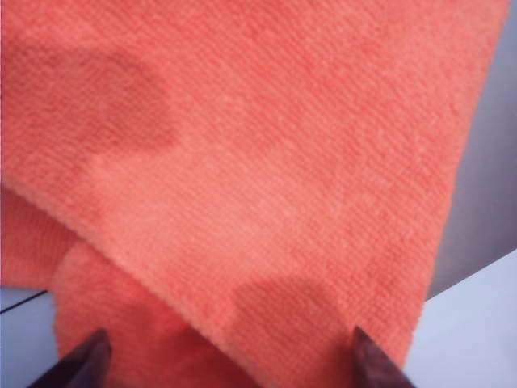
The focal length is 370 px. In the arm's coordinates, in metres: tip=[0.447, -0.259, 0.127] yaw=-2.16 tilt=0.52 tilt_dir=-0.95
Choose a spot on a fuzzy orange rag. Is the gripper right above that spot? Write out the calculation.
Fuzzy orange rag: at (229, 170)
Spot straight below the gripper: (227, 333)
Offset right in the image: about 0.001 m
Offset up in the image: about 0.045 m
Image right, in the arm's axes = (cos(yaw), sin(yaw)) = (cos(-2.16), sin(-2.16)) = (-0.556, -0.831)
Image up, in the arm's axes = (-sin(yaw), cos(yaw)) = (0.831, -0.556)
Move = offset right * image right + offset up * image up = 0.001 * (-0.556, -0.831) + 0.045 * (0.831, -0.556) = (0.037, -0.026) m
Target = tip + move = (0.447, -0.259) + (0.037, -0.026) = (0.484, -0.285) m
Length of the move = sqrt(0.037^2 + (-0.026)^2) = 0.045 m
Lined up (within 0.02 m)? 0.045 >= 0.02, so no
